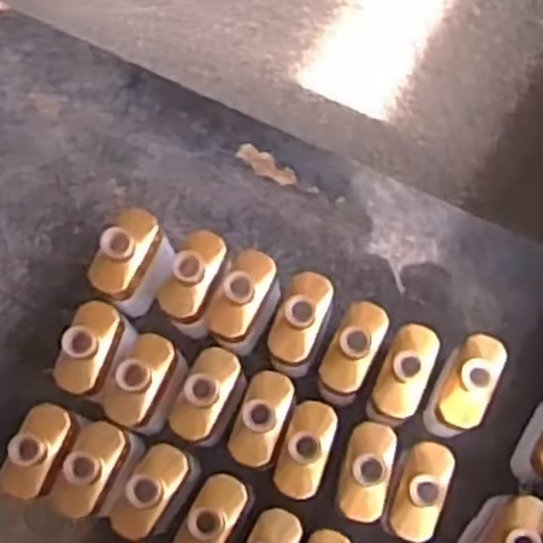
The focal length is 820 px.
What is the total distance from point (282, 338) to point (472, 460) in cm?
32.5

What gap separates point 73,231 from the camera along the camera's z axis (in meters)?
1.21

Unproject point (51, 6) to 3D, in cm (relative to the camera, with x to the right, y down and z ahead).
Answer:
(-45.2, -54.4, 171.5)

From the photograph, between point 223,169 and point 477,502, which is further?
point 223,169

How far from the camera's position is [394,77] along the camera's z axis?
1.66 meters

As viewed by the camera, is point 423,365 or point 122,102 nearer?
point 423,365

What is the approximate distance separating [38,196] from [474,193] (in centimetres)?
78.6

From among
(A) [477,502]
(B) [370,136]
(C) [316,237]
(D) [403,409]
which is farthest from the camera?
(B) [370,136]

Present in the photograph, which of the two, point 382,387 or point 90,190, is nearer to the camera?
point 382,387

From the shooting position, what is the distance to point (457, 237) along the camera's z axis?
118.0cm

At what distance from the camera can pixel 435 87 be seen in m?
1.65

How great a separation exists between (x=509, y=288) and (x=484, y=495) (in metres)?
0.29

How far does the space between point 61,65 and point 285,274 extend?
0.48 meters

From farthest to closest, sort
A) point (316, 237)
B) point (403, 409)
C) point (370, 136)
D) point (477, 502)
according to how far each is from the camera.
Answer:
point (370, 136)
point (316, 237)
point (477, 502)
point (403, 409)

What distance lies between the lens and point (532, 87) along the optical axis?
5.376 feet

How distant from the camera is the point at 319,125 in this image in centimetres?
161.7

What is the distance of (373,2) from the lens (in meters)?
1.70

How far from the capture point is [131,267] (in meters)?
1.04

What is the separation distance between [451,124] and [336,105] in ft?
0.75

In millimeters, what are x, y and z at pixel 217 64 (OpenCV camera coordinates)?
(-107, -411, 1652)

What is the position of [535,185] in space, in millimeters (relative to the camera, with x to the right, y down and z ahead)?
(493, -161, 1537)

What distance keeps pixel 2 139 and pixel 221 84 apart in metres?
0.52

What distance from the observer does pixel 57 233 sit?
1.21m
